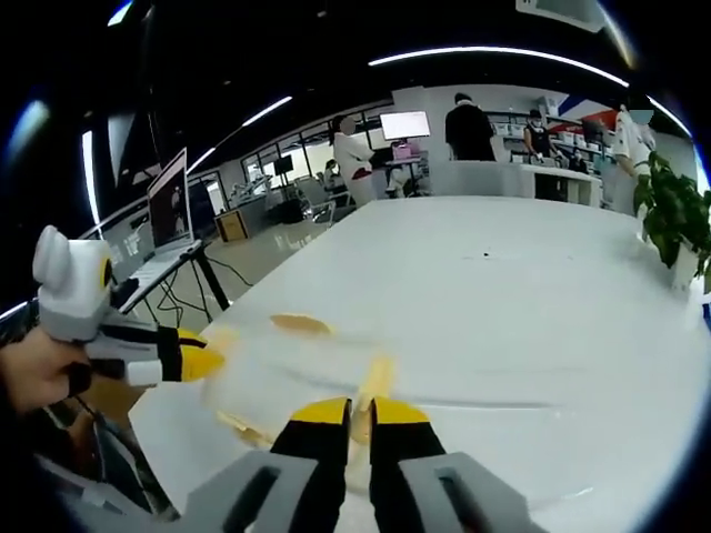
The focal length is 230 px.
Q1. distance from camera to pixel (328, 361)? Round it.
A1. Roughly 0.28 metres.

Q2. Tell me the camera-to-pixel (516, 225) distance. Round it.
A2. Roughly 0.53 metres.

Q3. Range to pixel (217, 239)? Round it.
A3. Roughly 4.85 metres.

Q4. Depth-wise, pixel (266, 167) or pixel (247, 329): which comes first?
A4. Pixel (247, 329).

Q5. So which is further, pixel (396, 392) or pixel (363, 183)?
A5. Pixel (363, 183).

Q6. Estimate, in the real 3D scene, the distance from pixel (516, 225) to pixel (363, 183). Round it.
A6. Roughly 1.76 metres.

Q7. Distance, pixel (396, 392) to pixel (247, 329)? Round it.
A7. Roughly 0.29 metres.

